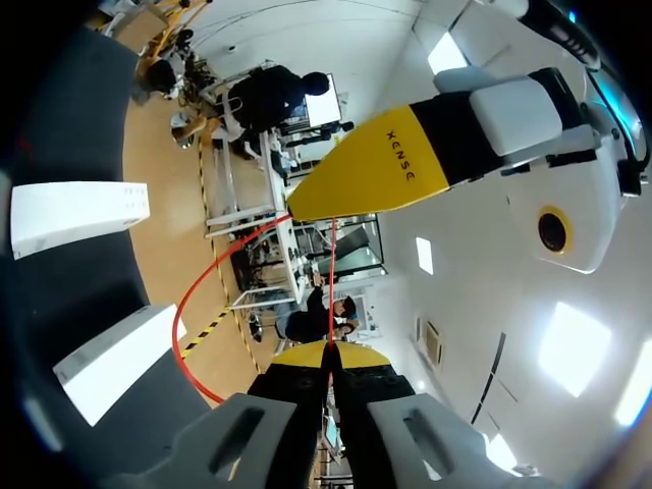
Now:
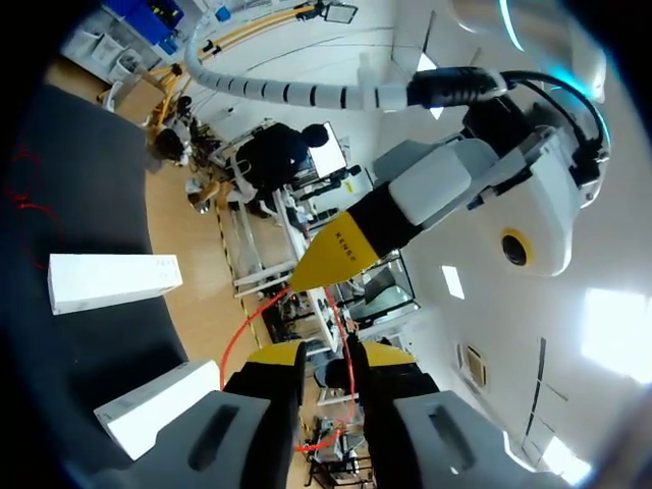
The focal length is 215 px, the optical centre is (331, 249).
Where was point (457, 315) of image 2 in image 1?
[423, 289]
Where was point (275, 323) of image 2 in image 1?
[243, 267]
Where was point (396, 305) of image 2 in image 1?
[364, 266]
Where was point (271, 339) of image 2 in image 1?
[237, 285]
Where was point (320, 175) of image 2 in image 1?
[311, 125]
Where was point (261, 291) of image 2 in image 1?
[232, 233]
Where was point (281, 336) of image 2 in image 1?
[247, 282]
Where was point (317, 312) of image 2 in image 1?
[286, 260]
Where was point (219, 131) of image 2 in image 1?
[215, 68]
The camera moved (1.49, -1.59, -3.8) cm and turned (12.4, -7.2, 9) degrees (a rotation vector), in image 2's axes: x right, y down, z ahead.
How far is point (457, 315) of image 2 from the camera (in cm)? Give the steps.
In image 1: (423, 289)
Lens distortion: too large to triangulate
Depth by eye: about 339.8 cm
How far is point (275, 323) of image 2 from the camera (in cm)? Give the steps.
In image 1: (243, 267)
Lens distortion: small
With the camera's turn undone = (243, 267) rotated by (-12.4, 7.2, -9) degrees = (277, 325)
Disparity in x = 277 - 275 = 2 px, too small to triangulate
Depth by eye: about 229.6 cm
